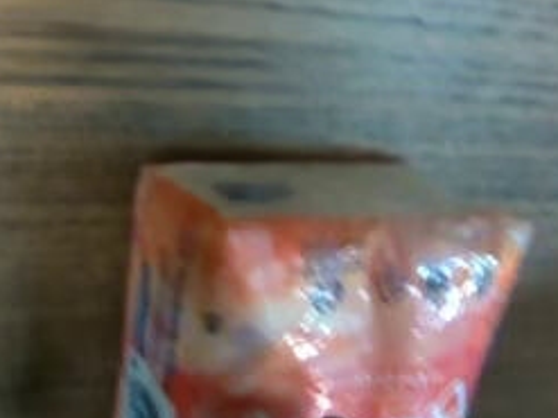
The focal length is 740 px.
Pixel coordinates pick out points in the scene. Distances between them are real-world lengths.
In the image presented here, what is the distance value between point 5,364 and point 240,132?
50 millimetres

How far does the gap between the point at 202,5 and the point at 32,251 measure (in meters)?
0.042

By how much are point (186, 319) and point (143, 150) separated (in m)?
0.027

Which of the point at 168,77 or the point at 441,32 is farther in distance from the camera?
the point at 441,32

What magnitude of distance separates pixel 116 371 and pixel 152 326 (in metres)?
0.024

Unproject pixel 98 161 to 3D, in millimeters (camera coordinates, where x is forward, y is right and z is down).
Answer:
(102, -26, -7)

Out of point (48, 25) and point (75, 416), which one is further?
point (75, 416)

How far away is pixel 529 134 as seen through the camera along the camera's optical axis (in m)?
0.144

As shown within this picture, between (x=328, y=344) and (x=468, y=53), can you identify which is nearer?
(x=328, y=344)

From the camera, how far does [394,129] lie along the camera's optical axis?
0.419ft

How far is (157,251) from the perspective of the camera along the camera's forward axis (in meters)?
0.096

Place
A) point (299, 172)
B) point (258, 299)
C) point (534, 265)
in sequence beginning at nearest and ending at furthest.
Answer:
point (258, 299) → point (299, 172) → point (534, 265)

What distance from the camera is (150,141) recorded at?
0.345 feet

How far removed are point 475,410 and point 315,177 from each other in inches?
3.25

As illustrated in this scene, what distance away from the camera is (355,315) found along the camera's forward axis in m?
0.098

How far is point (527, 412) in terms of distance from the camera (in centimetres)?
17.8

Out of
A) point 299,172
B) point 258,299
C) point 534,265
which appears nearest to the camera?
point 258,299

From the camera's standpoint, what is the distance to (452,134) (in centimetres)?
13.5

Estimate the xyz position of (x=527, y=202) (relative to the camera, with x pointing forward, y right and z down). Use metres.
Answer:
(0.151, 0.047, -0.001)

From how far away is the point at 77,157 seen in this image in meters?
0.100

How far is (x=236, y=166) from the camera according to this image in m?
0.110

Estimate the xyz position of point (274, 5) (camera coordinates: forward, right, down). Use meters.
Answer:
(0.108, -0.001, -0.030)
